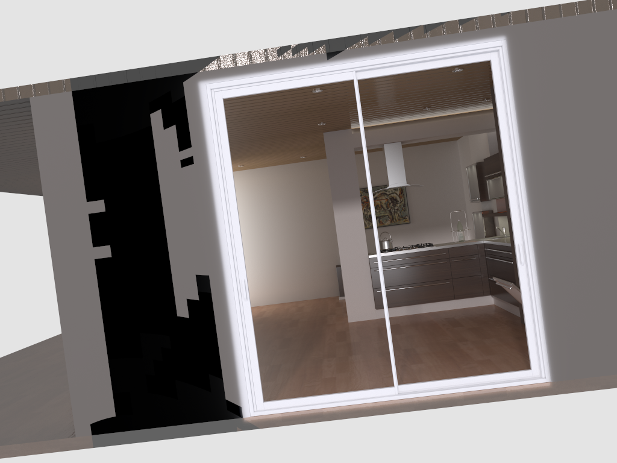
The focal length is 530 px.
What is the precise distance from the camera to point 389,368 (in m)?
4.96

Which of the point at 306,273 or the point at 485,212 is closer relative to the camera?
the point at 485,212

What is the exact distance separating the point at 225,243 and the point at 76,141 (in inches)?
55.9

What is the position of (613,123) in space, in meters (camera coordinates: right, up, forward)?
(2.27, 0.81, 3.98)

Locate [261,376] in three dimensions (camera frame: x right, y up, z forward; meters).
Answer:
(-0.46, -1.43, 5.29)

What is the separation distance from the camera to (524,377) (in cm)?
409

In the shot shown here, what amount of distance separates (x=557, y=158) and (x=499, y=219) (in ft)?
13.3

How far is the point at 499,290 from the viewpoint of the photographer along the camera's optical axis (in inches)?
272

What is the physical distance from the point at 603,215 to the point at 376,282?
376 cm

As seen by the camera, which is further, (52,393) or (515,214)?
(52,393)

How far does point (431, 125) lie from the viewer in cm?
745

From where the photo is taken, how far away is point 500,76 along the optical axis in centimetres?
407

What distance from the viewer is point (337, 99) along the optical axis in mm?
5659

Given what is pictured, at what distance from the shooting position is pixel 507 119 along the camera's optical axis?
406cm

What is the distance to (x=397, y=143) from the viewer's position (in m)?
7.55

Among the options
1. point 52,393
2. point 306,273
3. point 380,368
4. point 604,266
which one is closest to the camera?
point 604,266

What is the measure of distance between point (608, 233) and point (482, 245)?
3.38 meters

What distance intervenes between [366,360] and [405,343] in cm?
67

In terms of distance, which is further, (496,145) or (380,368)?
(496,145)

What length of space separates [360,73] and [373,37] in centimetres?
28

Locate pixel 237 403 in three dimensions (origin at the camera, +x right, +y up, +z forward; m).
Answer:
(-0.55, -1.33, 4.15)

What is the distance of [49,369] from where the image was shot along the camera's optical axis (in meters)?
7.07

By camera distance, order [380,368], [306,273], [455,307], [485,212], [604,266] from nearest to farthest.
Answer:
1. [604,266]
2. [380,368]
3. [455,307]
4. [485,212]
5. [306,273]
